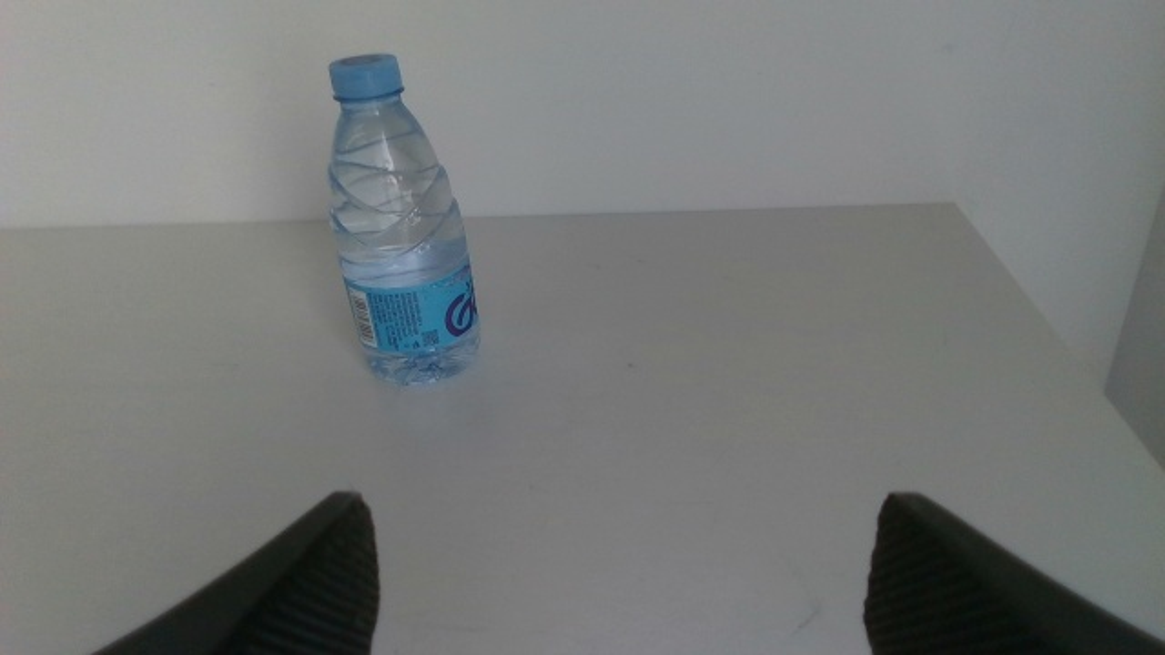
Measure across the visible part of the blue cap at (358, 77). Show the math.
Actual size ≈ 3.1 cm
Edge pixels: (331, 82), (399, 71)
Size in pixels = √((399 − 331)² + (82 − 71)²) = 69 px
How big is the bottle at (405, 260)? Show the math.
Actual size ≈ 16.7 cm
Edge pixels: (359, 57), (433, 382)
Size in pixels = √((433 − 359)² + (382 − 57)²) = 333 px
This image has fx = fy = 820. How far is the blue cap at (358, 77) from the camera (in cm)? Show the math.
Depth = focal length × actual size / size in pixels = 820 × 3.1 / 69 = 36.8 cm
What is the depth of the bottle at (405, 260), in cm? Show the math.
Depth = focal length × actual size / size in pixels = 820 × 16.7 / 333 = 41.1 cm
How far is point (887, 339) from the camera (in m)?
0.45
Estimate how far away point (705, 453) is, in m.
0.38
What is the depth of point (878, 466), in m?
0.36
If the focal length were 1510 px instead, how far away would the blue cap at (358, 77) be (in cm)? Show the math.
Depth = focal length × actual size / size in pixels = 1510 × 3.1 / 69 = 67.8 cm
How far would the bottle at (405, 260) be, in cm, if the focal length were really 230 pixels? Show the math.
Depth = focal length × actual size / size in pixels = 230 × 16.7 / 333 = 11.5 cm
